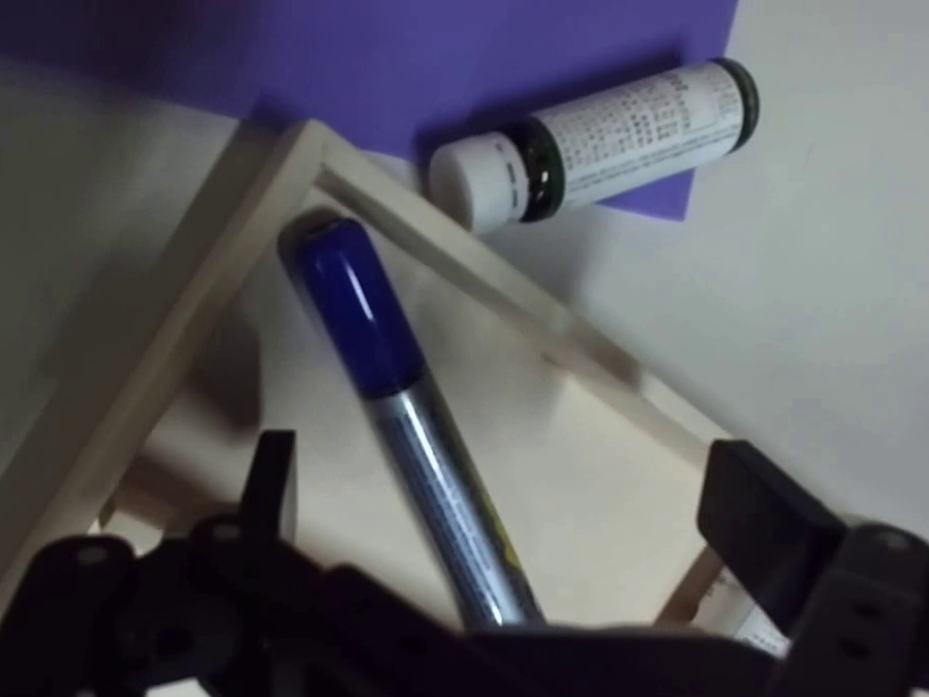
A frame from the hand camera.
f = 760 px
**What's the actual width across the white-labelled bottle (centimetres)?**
2.3 centimetres

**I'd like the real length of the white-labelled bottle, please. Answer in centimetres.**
8.1 centimetres

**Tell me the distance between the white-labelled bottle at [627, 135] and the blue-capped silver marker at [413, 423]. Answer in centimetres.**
8.0 centimetres

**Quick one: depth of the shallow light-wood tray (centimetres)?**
17.4 centimetres

